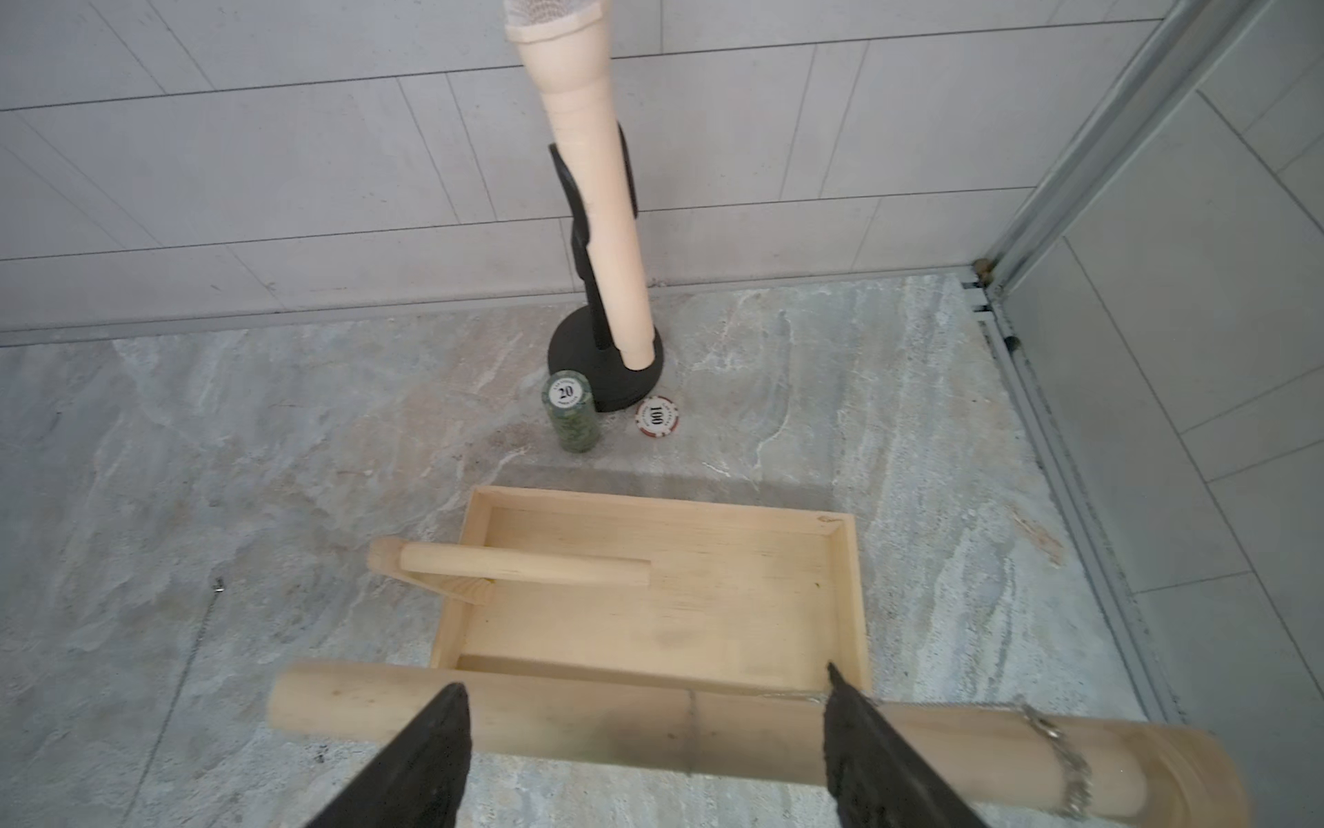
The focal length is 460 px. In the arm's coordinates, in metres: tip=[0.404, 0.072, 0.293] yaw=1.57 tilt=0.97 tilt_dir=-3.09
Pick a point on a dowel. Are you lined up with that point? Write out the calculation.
Dowel: pixel (574, 717)
Spot straight below the gripper: (652, 706)
Offset right in the picture ≈ -0.022 m
Offset up in the picture ≈ -0.003 m
Picture right, in the arm's axes = (cos(yaw), sin(yaw)) = (cos(1.57), sin(1.57)) = (0.001, 1.000)
Picture up, in the arm's axes = (-sin(yaw), cos(yaw)) = (-1.000, 0.001)
Move = offset right × picture right + offset up × picture up = -0.022 × (0.001, 1.000) + (-0.003) × (-1.000, 0.001) = (0.003, -0.022) m
Goal = tip + move = (0.404, 0.072) + (0.003, -0.022) = (0.407, 0.050) m
Length of the move = √(0.003² + (-0.022)²) = 0.022 m
Lined up (within 0.02 m)? 0.022 ≥ 0.02, so no
